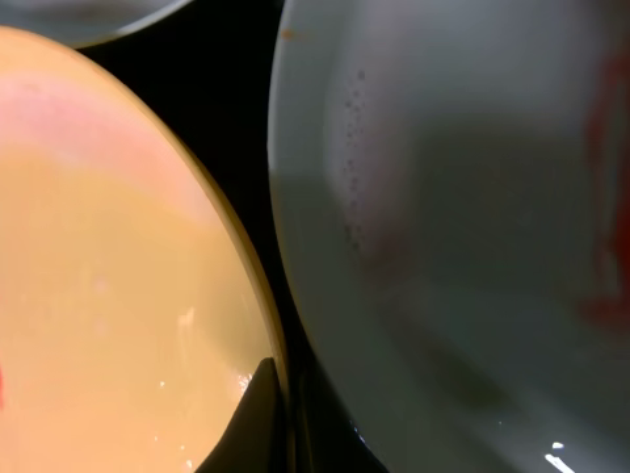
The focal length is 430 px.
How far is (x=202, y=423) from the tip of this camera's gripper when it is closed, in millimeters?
29

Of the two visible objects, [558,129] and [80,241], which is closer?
[558,129]

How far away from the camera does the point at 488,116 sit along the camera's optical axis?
0.301ft

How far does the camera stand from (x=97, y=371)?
0.116 metres

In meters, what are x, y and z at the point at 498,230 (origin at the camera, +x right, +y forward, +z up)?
(0.039, 0.094, 0.001)

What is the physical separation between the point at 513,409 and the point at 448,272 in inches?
1.28

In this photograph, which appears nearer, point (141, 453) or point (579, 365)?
point (579, 365)

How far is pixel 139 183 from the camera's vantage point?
0.349ft

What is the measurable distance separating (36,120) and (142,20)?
0.043 metres

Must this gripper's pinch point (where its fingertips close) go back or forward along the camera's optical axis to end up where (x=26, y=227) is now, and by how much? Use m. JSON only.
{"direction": "forward", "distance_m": 0.023}

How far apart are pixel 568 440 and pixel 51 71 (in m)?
0.151

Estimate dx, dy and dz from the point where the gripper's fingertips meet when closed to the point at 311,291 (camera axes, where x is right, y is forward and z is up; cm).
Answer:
(0.8, 0.1, 2.2)

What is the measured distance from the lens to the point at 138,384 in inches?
4.44

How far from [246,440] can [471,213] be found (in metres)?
0.065

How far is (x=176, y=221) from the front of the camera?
105 millimetres

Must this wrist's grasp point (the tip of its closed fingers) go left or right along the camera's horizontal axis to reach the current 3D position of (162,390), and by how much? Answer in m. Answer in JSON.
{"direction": "left", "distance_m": 0.032}

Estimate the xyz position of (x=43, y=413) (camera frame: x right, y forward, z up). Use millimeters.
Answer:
(-83, 123, -54)

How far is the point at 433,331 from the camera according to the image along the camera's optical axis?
0.096 m

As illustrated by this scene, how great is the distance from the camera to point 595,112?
0.287ft

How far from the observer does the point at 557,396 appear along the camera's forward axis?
9.5 centimetres

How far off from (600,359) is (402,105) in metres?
0.067

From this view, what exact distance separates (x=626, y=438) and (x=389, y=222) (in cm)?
6.5

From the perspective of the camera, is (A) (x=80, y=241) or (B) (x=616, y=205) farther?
(A) (x=80, y=241)

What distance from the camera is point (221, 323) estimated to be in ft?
0.342

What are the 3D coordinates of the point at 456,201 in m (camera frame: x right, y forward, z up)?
(0.030, 0.095, 0.008)
